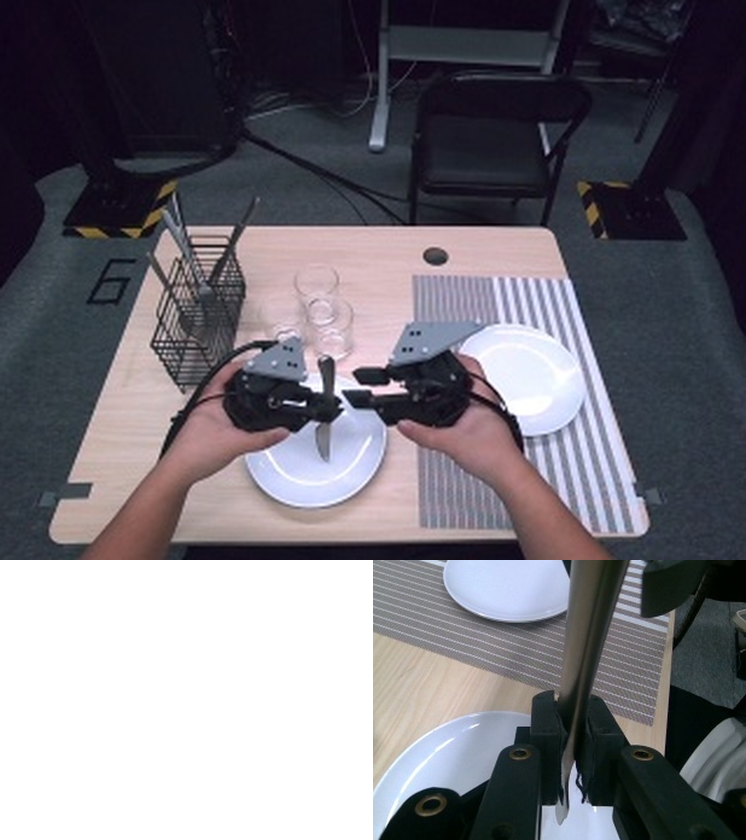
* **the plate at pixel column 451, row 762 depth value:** 24 cm
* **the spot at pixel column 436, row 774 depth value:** 23 cm
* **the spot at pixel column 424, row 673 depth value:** 29 cm
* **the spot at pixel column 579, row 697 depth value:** 8 cm
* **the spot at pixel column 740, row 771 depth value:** 32 cm
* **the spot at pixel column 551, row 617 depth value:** 34 cm
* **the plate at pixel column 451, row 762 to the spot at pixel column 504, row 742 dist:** 5 cm
